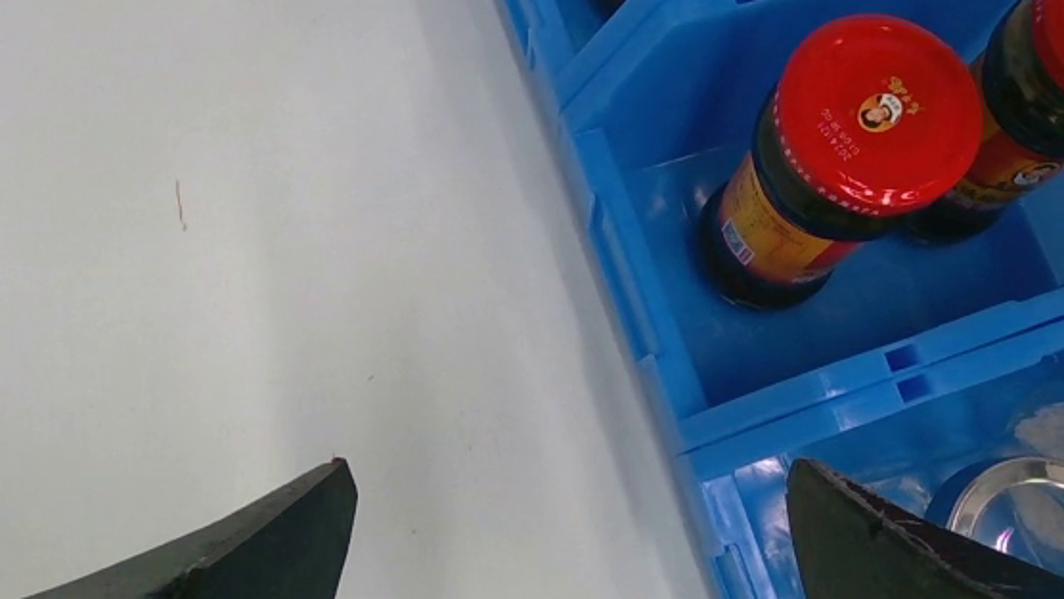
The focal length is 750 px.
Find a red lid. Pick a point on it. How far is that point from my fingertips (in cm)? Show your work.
Where the fingertips would meet: pixel (567, 479), depth: about 14.9 cm
Red lid: pixel (879, 111), depth: about 23.4 cm
Forward = object depth - fingertip depth = 23.4 - 14.9 = 8.5 cm
Right of the fingertips: about 9.7 cm
Down from the fingertips: about -10.6 cm
Total distance = sqrt(forward^2 + right^2 + down^2) = sqrt(8.5^2 + 9.7^2 + (-10.6)^2) = 16.7 cm
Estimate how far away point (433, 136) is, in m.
0.37
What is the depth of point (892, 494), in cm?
35.0
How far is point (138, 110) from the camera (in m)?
0.36
